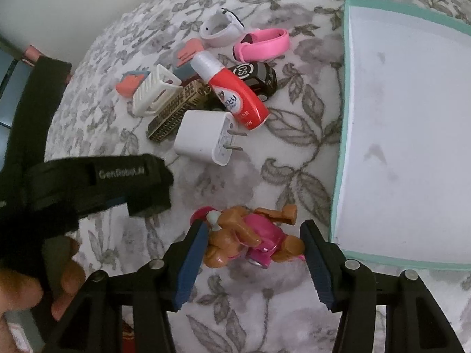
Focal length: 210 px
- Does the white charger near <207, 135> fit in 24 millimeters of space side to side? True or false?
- False.
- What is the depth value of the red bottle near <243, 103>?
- Roughly 151 millimeters.
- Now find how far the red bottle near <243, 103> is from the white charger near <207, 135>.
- Roughly 36 millimeters.
